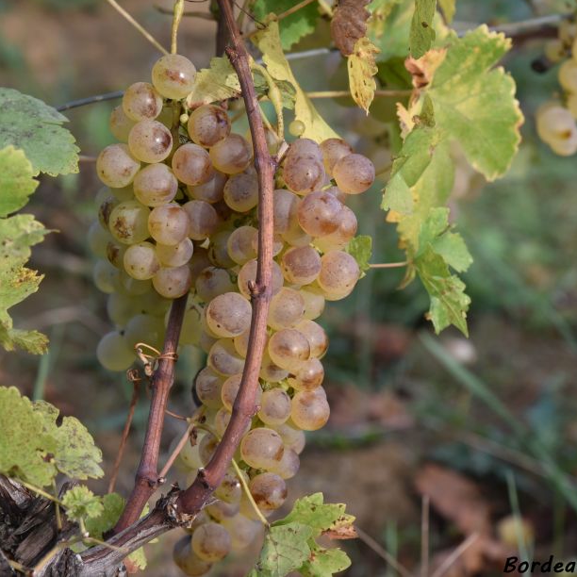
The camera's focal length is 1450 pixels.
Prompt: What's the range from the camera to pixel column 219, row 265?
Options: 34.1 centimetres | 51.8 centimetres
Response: 51.8 centimetres

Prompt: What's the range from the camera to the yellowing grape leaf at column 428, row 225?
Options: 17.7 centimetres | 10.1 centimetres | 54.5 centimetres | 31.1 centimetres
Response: 54.5 centimetres

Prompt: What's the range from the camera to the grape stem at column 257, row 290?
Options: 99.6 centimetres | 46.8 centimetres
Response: 46.8 centimetres

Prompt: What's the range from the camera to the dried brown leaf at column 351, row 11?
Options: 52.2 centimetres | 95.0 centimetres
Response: 52.2 centimetres

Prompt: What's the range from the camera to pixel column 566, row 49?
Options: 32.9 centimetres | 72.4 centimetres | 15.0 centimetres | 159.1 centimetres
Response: 72.4 centimetres

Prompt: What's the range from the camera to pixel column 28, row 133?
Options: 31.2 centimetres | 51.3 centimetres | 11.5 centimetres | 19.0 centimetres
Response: 51.3 centimetres

